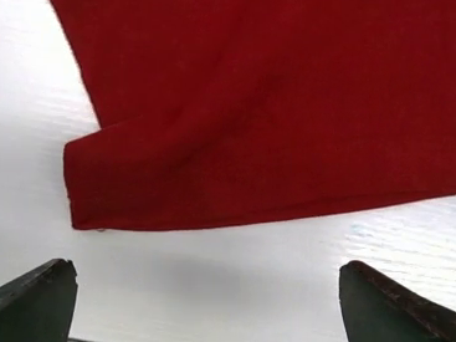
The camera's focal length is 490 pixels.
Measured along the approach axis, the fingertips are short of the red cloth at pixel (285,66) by 95 mm.
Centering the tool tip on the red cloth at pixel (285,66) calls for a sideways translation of 31 mm to the right.
